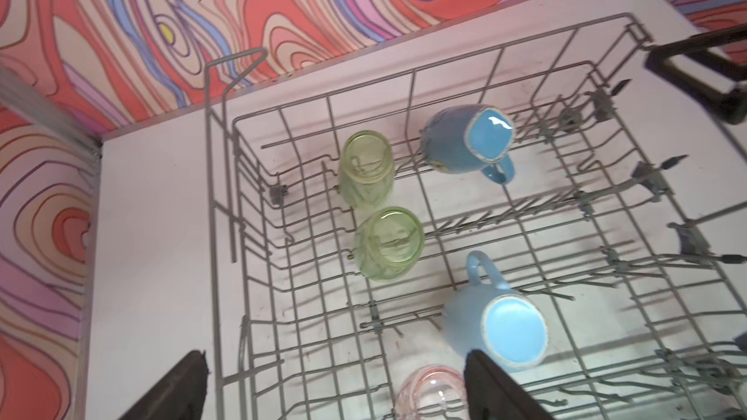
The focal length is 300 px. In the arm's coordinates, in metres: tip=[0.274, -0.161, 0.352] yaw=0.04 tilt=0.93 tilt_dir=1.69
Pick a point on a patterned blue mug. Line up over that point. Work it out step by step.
Patterned blue mug: pixel (467, 135)
Where the gripper would land: (360, 362)
Offset right in the picture ≈ 0.126 m
Offset up in the picture ≈ 0.196 m
Picture right, in the arm's axes = (cos(yaw), sin(yaw)) = (cos(0.04), sin(0.04)) = (0.999, 0.040)
Picture up, in the arm's axes = (-sin(yaw), cos(yaw)) = (-0.040, 0.999)
Move = offset right × picture right + offset up × picture up = 0.126 × (0.999, 0.040) + 0.196 × (-0.040, 0.999) = (0.118, 0.201) m
Target = tip + move = (0.274, -0.161) + (0.118, 0.201) = (0.392, 0.040) m
Distance to move = √(0.118² + 0.201²) = 0.233 m
Lined up before the move (within 0.02 m)? 0.233 ≥ 0.02, so no
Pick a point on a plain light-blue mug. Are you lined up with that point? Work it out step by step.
Plain light-blue mug: pixel (494, 322)
Where the gripper would land: (360, 362)
Offset right in the picture ≈ 0.126 m
Offset up in the picture ≈ 0.030 m
Picture right, in the arm's axes = (cos(yaw), sin(yaw)) = (cos(0.04), sin(0.04)) = (0.999, 0.040)
Picture up, in the arm's axes = (-sin(yaw), cos(yaw)) = (-0.040, 0.999)
Move = offset right × picture right + offset up × picture up = 0.126 × (0.999, 0.040) + 0.030 × (-0.040, 0.999) = (0.125, 0.035) m
Target = tip + move = (0.274, -0.161) + (0.125, 0.035) = (0.399, -0.126) m
Distance to move = √(0.125² + 0.035²) = 0.130 m
Lined up (within 0.02 m)? 0.130 ≥ 0.02, so no
